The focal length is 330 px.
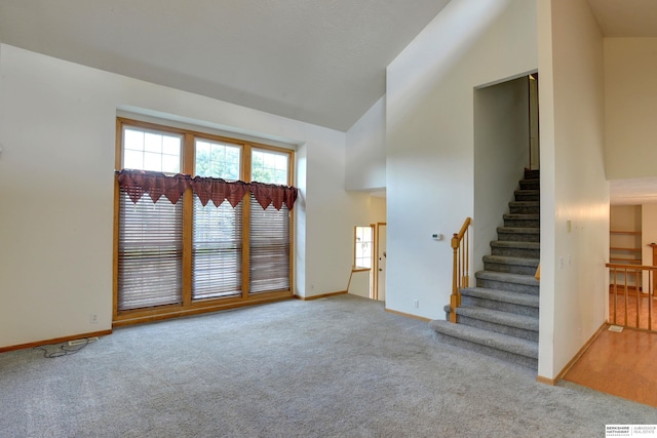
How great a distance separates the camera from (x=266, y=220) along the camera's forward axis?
5973mm

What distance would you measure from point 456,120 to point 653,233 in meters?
6.66

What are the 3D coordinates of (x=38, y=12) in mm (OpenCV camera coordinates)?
(-2929, -2084, 3332)

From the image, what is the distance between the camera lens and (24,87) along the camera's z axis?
369 cm

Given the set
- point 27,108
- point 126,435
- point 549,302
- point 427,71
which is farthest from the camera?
point 427,71

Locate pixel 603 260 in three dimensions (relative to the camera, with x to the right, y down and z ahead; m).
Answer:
(3.91, 0.58, 4.69)

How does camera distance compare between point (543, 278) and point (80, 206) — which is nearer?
point (543, 278)

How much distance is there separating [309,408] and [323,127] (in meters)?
5.05

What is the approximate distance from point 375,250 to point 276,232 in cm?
324

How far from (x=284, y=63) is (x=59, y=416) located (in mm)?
4517

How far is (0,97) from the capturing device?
140 inches

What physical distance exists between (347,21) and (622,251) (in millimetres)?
8734

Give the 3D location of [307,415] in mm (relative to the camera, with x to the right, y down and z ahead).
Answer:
(-156, 1462, 2447)

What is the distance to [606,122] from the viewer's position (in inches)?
184

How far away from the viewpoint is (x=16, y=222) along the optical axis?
3.63 m

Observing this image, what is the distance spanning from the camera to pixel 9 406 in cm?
254

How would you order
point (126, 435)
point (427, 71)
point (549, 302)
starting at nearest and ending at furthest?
point (126, 435) → point (549, 302) → point (427, 71)

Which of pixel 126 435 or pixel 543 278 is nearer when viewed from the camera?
pixel 126 435

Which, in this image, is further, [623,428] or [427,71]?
[427,71]

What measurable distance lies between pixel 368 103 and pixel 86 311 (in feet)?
17.6

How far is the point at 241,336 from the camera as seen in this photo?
4.13m

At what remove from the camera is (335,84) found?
538cm

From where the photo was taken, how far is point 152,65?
419 centimetres
